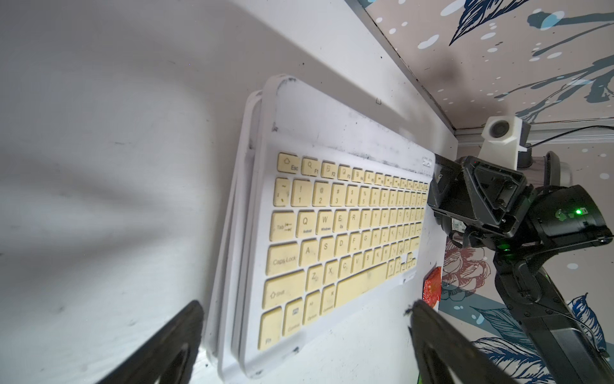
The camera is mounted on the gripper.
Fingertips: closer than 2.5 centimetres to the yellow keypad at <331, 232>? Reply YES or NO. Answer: NO
